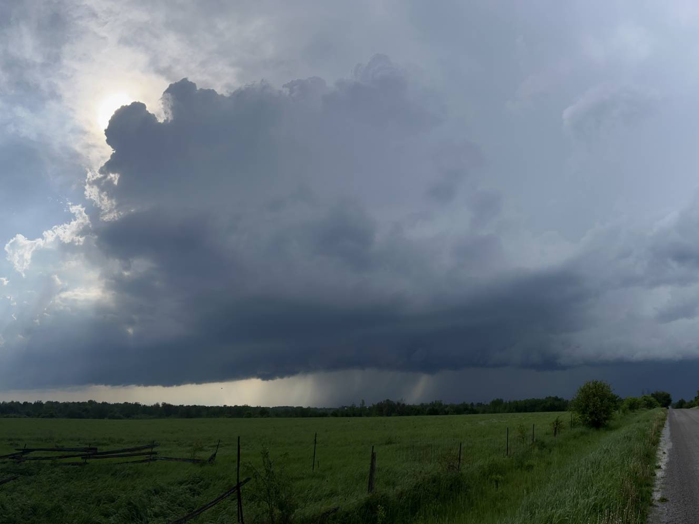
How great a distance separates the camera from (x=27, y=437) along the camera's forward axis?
198 ft

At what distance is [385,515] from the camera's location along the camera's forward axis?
1695cm

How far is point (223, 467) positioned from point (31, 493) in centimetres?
1096

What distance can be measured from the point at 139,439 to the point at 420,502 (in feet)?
167

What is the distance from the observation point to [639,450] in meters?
24.8

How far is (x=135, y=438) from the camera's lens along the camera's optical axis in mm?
61272

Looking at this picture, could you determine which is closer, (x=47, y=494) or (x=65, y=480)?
(x=47, y=494)

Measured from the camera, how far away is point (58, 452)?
41.5 meters

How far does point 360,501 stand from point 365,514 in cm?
43

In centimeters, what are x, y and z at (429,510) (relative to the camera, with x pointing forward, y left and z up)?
(1826, -285, -896)

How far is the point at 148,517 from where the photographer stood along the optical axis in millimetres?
20403

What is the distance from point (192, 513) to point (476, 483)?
12803 mm

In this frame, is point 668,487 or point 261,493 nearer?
point 261,493

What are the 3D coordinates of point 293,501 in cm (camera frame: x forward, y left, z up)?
(1556, 176, -744)

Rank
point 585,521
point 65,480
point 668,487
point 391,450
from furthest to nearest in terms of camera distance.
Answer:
point 391,450, point 65,480, point 668,487, point 585,521

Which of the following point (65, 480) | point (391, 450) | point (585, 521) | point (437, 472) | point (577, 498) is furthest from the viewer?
point (391, 450)

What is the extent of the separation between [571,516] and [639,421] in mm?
54198

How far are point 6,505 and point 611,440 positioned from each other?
115ft

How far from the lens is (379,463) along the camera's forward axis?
102ft

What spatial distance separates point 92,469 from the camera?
32.4m

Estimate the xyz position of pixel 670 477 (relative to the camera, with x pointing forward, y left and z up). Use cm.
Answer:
(2019, -1247, -843)

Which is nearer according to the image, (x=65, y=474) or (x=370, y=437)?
(x=65, y=474)

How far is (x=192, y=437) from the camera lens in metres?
63.4
